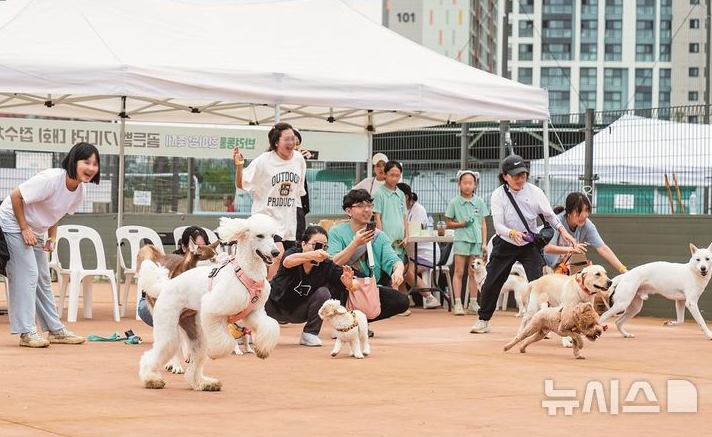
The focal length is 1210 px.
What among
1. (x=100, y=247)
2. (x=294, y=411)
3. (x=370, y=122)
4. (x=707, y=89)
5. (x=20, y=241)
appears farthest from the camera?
(x=707, y=89)

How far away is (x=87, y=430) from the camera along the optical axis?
568cm

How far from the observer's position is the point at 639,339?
11508mm

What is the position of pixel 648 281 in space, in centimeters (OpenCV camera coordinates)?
(281, 61, 1165)

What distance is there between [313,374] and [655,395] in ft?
7.48

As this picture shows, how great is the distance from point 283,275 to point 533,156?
8.76m

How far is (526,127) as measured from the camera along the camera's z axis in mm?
18703

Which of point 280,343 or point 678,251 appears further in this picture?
point 678,251

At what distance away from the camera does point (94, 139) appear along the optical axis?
19031mm

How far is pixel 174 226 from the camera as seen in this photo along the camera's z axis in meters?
21.7

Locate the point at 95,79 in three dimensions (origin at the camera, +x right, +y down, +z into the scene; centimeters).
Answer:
(-249, -133, 1161)

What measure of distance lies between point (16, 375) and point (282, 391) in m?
1.79

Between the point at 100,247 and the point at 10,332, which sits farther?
the point at 100,247

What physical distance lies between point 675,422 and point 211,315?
2.63m

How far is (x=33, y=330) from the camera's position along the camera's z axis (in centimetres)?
960

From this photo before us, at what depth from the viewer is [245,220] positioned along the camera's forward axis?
7.23 meters

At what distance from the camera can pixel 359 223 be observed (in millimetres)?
10453

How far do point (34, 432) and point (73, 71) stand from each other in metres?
6.52

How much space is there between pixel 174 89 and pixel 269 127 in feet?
21.2

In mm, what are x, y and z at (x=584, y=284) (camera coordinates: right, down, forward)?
(1956, 565, 10375)

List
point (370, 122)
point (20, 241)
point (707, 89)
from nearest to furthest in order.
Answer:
point (20, 241)
point (370, 122)
point (707, 89)

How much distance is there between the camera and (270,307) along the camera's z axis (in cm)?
1008

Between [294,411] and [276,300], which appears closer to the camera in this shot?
[294,411]
